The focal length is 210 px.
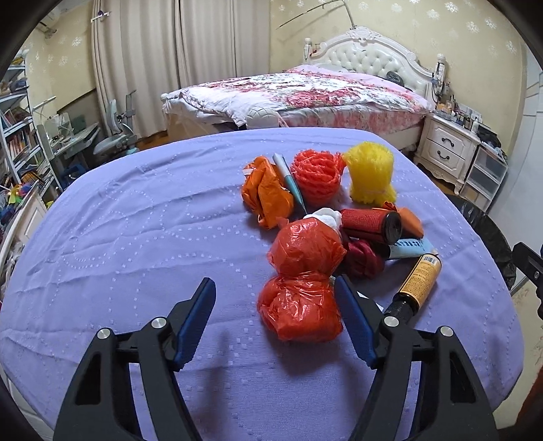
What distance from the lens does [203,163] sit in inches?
11.37

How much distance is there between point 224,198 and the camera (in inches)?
8.77

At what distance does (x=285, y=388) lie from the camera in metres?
0.097

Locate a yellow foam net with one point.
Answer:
(371, 176)

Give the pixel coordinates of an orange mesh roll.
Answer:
(317,176)

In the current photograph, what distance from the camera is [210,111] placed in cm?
67.8

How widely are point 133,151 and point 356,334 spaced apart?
2399 mm

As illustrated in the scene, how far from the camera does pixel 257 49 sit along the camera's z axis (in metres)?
2.191

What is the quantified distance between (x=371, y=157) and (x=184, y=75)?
278.8 cm

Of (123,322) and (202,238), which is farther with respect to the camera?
(202,238)

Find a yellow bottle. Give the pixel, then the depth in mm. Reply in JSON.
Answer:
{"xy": [419, 279], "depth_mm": 121}

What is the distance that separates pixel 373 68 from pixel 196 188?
2406 millimetres

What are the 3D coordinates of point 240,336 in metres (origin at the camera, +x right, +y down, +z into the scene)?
(-0.022, 0.071, 0.122)

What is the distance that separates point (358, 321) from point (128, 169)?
0.406 m

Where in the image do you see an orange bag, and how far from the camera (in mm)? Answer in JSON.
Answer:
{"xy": [266, 195], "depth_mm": 174}

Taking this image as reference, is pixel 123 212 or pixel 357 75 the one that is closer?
pixel 123 212

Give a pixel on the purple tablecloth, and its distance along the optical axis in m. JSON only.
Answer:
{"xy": [135, 237], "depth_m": 0.185}

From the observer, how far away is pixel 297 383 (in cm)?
9.9

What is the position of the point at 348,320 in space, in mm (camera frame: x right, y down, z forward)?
(35, 45, 89)

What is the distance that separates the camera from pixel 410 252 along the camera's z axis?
5.51 inches

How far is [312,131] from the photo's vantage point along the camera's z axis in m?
0.375
